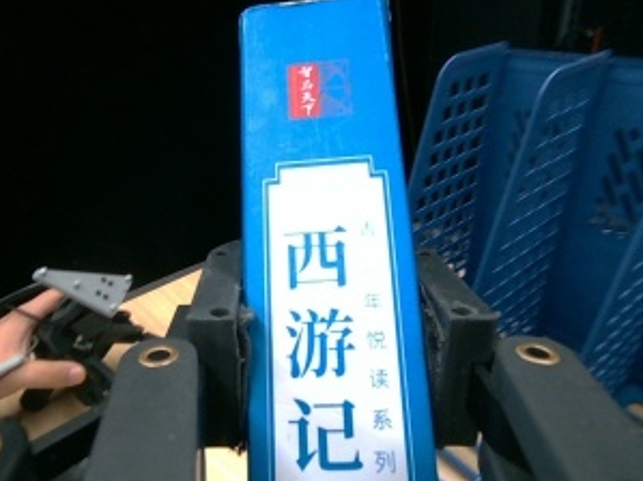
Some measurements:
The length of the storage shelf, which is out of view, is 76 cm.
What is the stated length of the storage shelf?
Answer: The stated length of the storage shelf is 76 cm.
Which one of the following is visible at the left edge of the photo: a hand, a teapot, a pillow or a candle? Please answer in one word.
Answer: Hand
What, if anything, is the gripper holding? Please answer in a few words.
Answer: A blue book or box
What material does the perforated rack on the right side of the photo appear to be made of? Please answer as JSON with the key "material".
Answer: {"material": "plastic"}
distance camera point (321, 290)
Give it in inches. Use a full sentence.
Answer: Point (321, 290) lies at roughly 3.3 inches from the camera.
